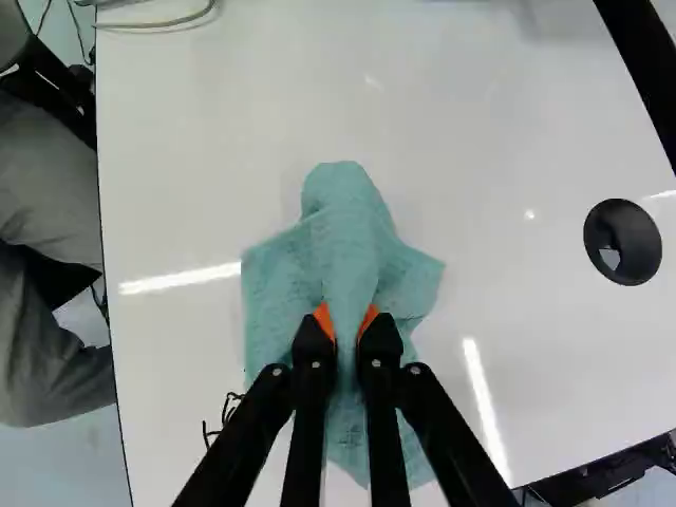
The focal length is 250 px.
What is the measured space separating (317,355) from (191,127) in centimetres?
25.9

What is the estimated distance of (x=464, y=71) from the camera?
0.268 m

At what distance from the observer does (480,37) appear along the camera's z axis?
27.5 cm

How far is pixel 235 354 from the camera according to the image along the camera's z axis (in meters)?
0.217

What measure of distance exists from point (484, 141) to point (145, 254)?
1.134 feet

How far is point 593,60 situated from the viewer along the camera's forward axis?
0.906 ft

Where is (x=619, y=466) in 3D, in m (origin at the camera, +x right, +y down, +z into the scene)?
(0.866, 0.644, 0.751)

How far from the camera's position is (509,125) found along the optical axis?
10.22 inches

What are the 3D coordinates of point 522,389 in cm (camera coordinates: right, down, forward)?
(15.4, 11.0, 21.9)

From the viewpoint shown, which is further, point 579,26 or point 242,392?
point 579,26

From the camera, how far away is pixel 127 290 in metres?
0.223

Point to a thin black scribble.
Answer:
[223,415]

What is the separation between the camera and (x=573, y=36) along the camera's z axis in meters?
0.281

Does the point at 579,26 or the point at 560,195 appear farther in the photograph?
the point at 579,26

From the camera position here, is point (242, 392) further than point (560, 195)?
No

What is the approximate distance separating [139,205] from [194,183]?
0.054 m

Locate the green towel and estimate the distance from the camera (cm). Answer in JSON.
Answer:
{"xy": [348, 211], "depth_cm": 15.7}

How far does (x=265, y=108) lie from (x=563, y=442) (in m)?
0.415

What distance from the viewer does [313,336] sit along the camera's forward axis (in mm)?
129

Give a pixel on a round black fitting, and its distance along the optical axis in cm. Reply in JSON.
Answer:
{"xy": [624, 243], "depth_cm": 24.4}
